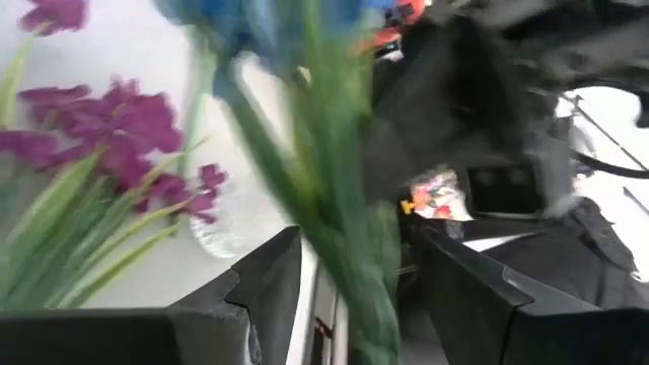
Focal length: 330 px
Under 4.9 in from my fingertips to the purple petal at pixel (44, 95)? Nope.
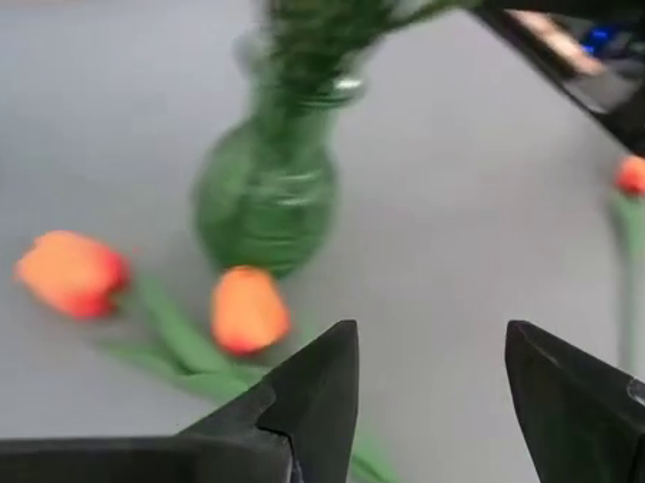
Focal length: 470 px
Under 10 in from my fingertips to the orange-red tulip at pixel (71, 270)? Yep.
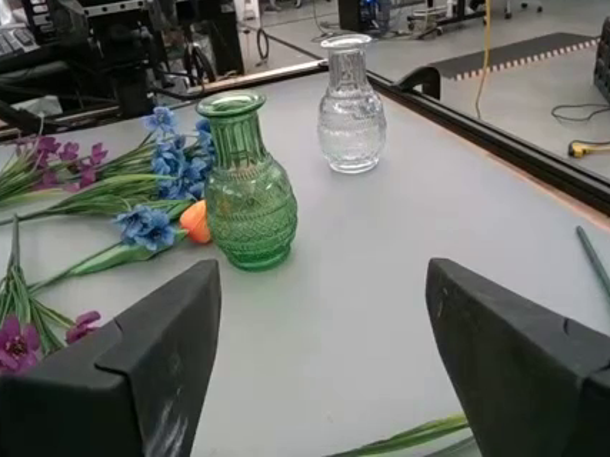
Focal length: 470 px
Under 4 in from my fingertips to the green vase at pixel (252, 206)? Nope.
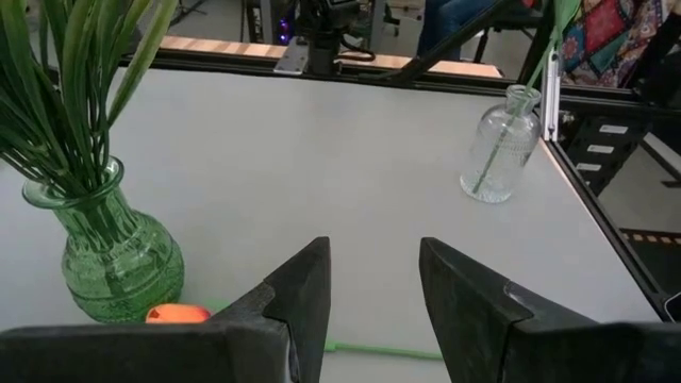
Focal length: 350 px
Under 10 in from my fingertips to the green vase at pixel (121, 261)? Yep.
